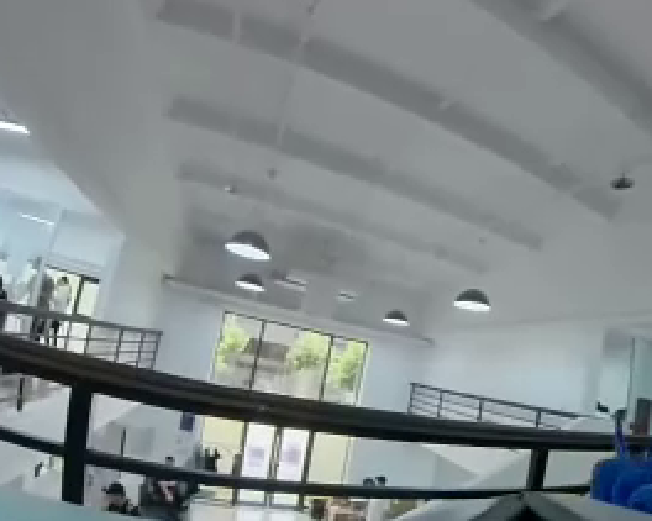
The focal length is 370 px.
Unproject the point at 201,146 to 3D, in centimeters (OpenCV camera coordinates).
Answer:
(-176.4, -158.0, 530.4)

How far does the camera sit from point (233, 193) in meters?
5.92

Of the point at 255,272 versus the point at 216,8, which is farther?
the point at 255,272

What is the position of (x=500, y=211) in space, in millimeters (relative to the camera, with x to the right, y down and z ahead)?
(2514, -794, 5064)

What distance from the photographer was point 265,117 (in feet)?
15.25

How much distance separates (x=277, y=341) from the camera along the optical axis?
23.703 feet

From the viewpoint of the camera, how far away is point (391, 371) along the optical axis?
701.3cm

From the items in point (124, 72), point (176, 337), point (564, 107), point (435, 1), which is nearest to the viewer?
point (435, 1)

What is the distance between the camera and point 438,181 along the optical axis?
490.4 cm

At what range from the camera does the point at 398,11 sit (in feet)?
9.31

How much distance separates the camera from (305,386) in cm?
704.0

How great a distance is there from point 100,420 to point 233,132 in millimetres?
4187

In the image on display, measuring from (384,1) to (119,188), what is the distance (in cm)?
364.8

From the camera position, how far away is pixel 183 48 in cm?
377.7

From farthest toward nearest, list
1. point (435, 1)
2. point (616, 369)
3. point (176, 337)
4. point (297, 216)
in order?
point (176, 337) > point (297, 216) > point (616, 369) > point (435, 1)

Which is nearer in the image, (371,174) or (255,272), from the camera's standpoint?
(371,174)

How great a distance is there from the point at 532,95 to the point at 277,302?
18.685 ft

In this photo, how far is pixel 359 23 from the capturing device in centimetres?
310.9

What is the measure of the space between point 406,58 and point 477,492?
11.701ft

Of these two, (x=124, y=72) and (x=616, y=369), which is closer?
(x=124, y=72)

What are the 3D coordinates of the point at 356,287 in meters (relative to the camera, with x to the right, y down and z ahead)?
(0.603, 0.538, 7.484)

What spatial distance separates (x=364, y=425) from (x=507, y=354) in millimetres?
5511

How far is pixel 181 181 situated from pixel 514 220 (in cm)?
523.9
